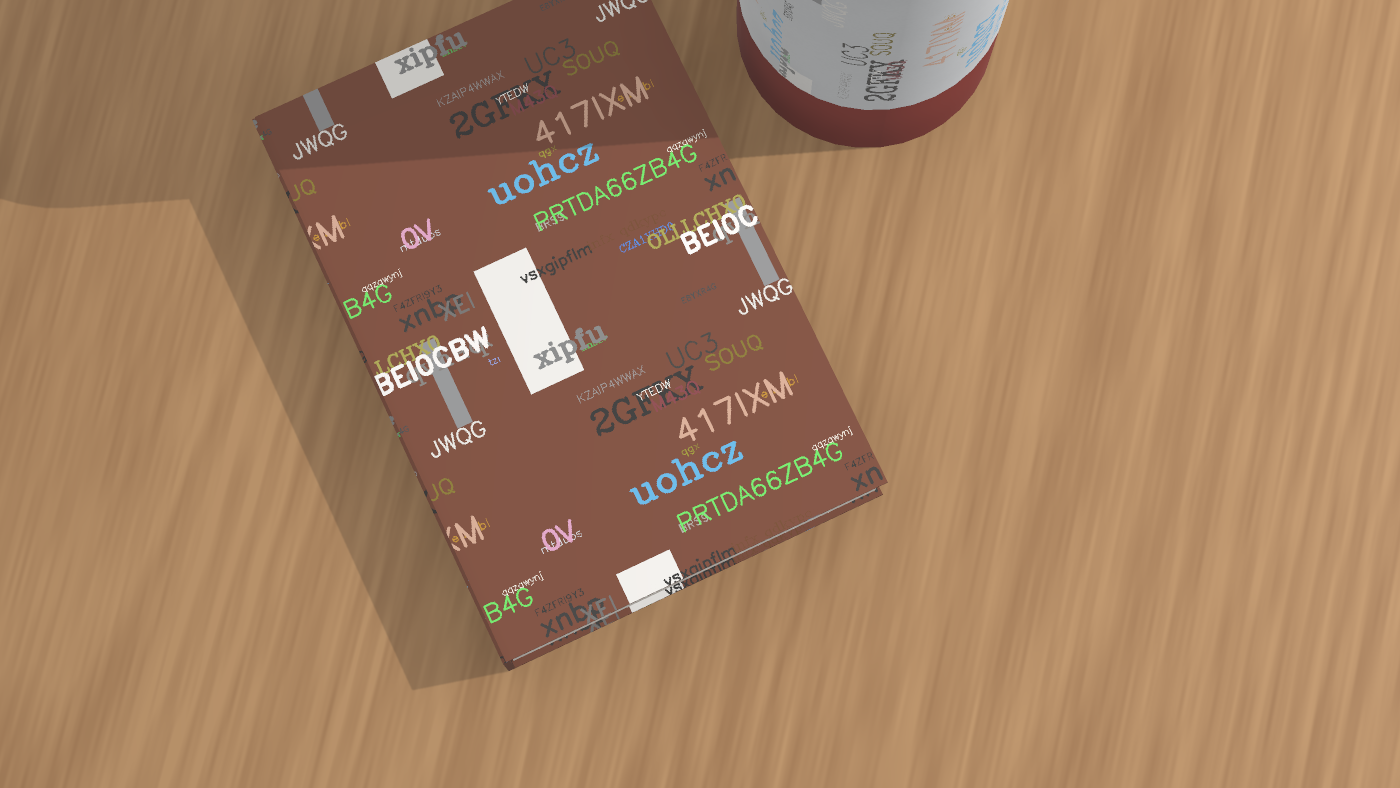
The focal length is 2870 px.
[request] What's the depth of the book at pixel (569, 313) in this frame?
[reply] 80.3 centimetres
[request] Guess how far the surface at (888, 22) is from the lens.
[reply] 72.0 centimetres
[request] How far does the surface at (996, 370) lie from the point of view of this shot?
[reply] 82.5 centimetres
[request] How much distance separates the camera from the surface at (495, 258)?
[reply] 80.6 centimetres
[request] How long would a straight line from the book at pixel (569, 313) to the surface at (495, 258) be?
[reply] 2.6 centimetres
